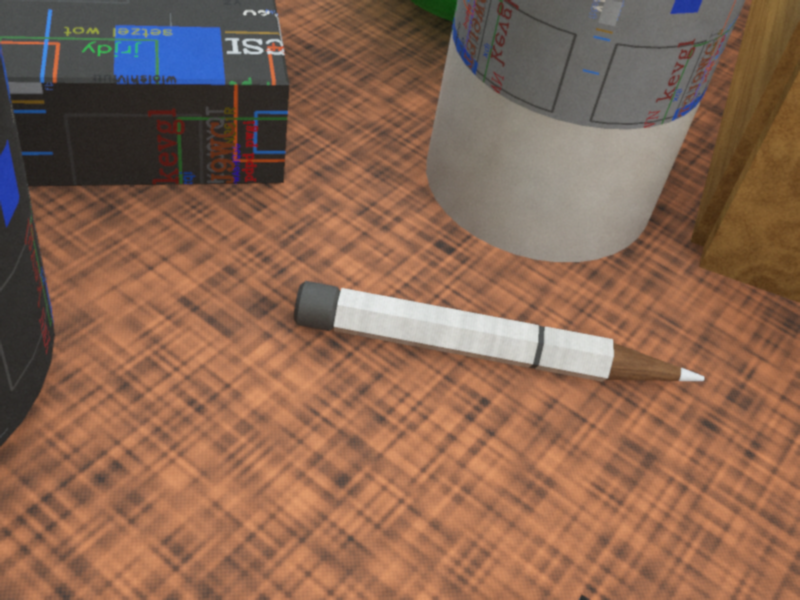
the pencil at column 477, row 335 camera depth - 20.0 cm
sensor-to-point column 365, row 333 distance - 20.2 cm
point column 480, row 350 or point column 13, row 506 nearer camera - point column 13, row 506
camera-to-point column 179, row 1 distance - 23.1 cm
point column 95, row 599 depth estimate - 15.9 cm
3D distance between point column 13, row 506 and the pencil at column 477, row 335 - 9.5 cm
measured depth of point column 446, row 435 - 19.1 cm
